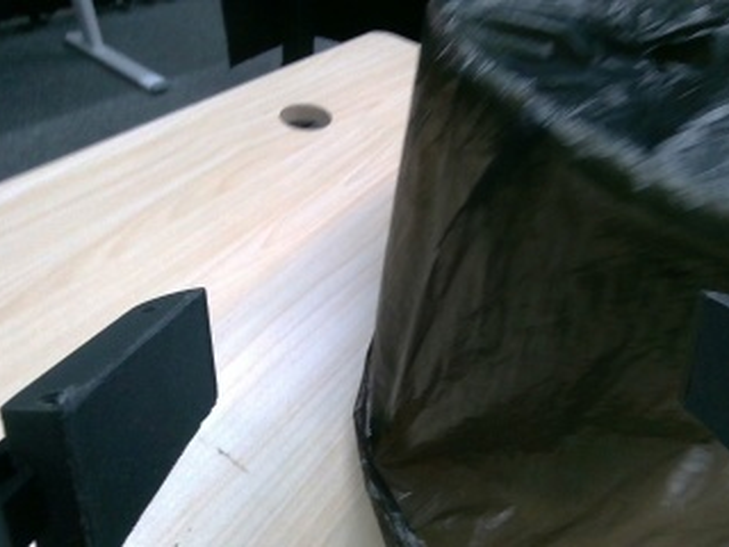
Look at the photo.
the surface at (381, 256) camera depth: 36 cm
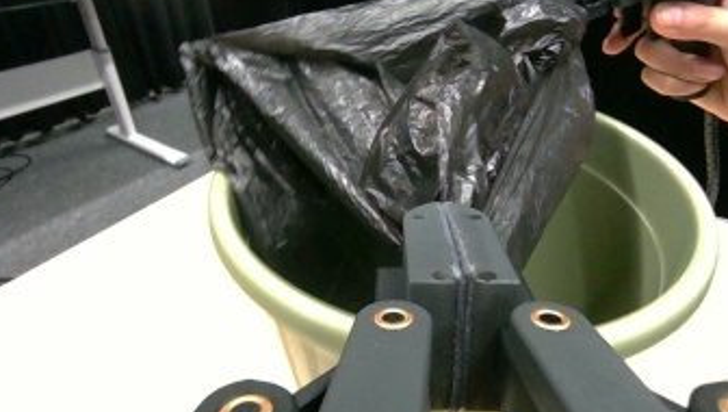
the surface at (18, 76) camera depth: 179 cm
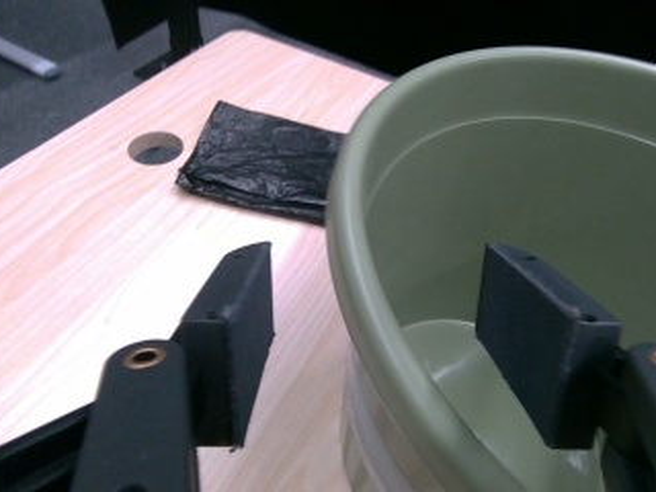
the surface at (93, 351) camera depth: 29 cm
